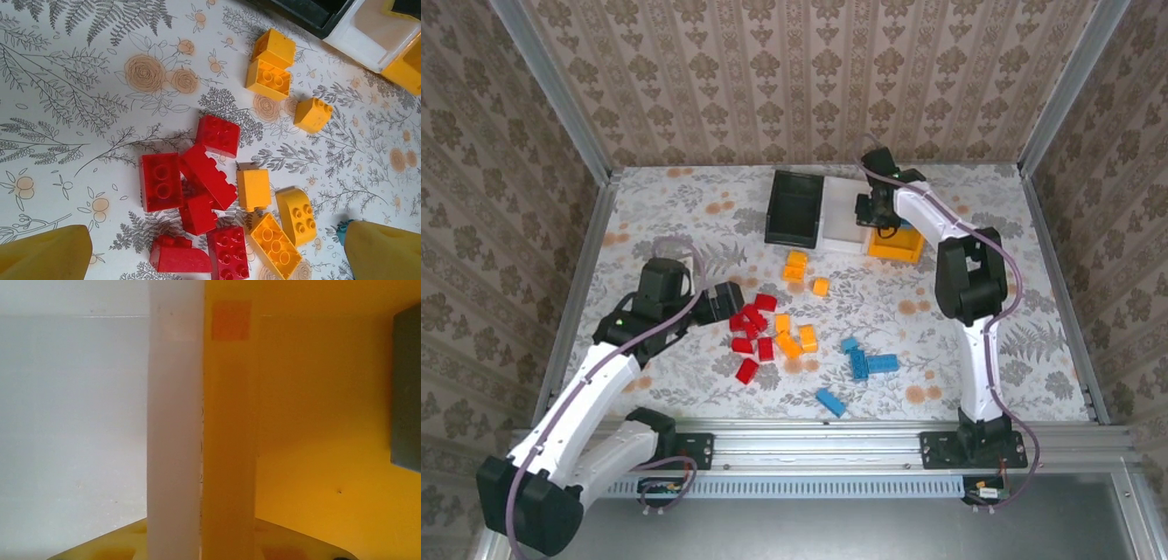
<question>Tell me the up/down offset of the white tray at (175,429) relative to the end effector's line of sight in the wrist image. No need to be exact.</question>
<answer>Up 5 cm.</answer>
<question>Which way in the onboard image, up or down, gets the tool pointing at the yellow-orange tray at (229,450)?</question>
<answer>Up.</answer>
